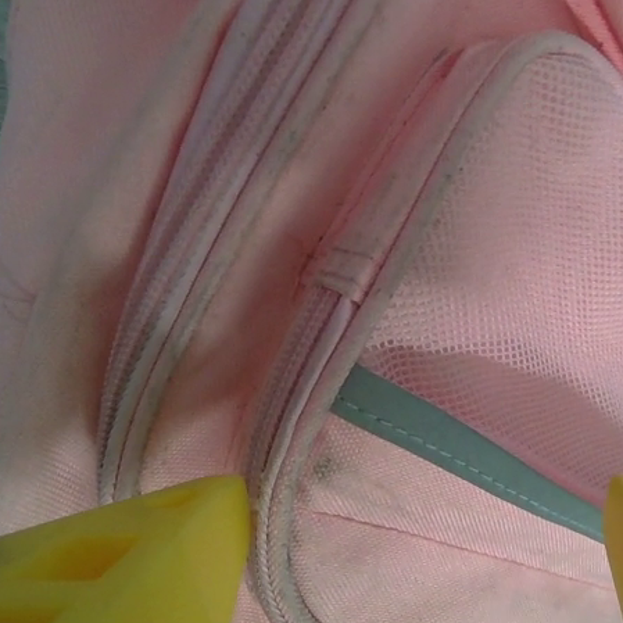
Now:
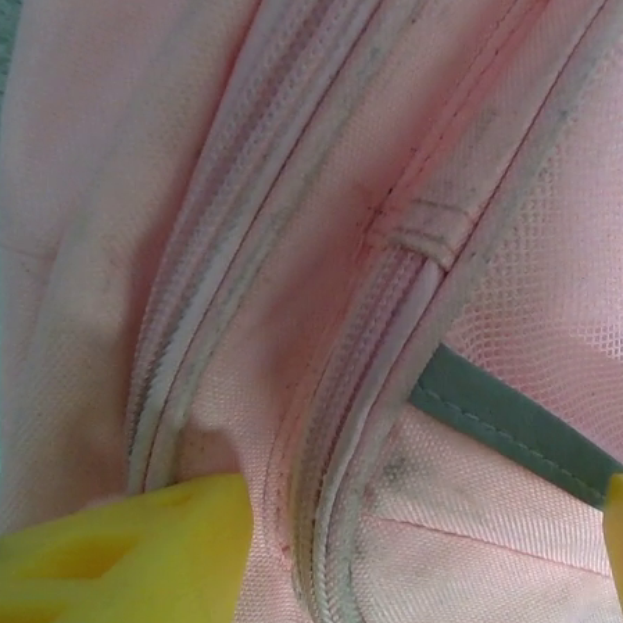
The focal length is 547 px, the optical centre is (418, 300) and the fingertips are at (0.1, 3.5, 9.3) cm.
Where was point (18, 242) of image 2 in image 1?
[3, 289]
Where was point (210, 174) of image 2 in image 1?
[162, 233]
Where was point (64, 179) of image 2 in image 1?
[41, 239]
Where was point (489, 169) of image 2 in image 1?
[389, 222]
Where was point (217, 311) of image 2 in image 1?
[172, 344]
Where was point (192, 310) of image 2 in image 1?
[151, 342]
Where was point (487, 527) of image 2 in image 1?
[410, 520]
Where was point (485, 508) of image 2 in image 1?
[405, 502]
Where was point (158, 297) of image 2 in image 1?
[123, 333]
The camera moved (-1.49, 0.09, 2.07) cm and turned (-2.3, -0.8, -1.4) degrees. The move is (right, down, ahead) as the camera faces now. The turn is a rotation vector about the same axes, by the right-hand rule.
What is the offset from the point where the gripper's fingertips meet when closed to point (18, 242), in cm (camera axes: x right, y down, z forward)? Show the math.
In image 1: (3, 289)
Lens distortion: small
With the camera's turn undone = (3, 289) rotated by (2.3, 0.8, 1.4) degrees = (15, 257)
Shift in y = 257 - 242 = 15 px
Pixels from centre = 257 - 300 = -43 px
Depth = (focal length × move down - pixels from centre × move ahead) / shift = (547 × 0.09 - (-43) × 2.07) / 15 = (49.23 - (-89.01)) / 15 = 138.24 / 15 = 9.2 cm
Right of the camera = (x - centre x) × depth / focal length = (18 - 418) × 9.2 / 547 = -6.7 cm
Down from the camera = (y - centre y) × depth / focal length = (242 - 300) × 9.2 / 547 = -1.0 cm
From the fingertips = (right, down, depth) - fingertips = (-6.7, -1.0, 9.2) - (0.1, 3.5, 9.3) = (-6.8, -4.5, -0.1) cm
If I closed now, would that point be between the fingertips? no
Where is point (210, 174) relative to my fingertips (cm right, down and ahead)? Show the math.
In image 1: (162, 233)
Lens distortion: small
With the camera's turn undone = (162, 233) rotated by (2.3, 0.8, 1.4) degrees = (172, 205)
Shift in x = 172 - 210 = -38 px
Pixels from centre = 172 - 418 = -246 px
Depth = (focal length × move right - pixels from centre × move ahead) / shift = (547 × (-1.49) - (-246) × 2.07) / (-38) = (-815.03 - (-509.22)) / (-38) = -305.81 / (-38) = 8.0 cm
Right of the camera = (x - centre x) × depth / focal length = (210 - 418) × 8.0 / 547 = -3.0 cm
Down from the camera = (y - centre y) × depth / focal length = (174 - 300) × 8.0 / 547 = -1.8 cm
From the fingertips = (right, down, depth) - fingertips = (-3.0, -1.8, 8.0) - (0.1, 3.5, 9.3) = (-3.1, -5.3, -1.3) cm
If I closed now, would that point be between the fingertips? no
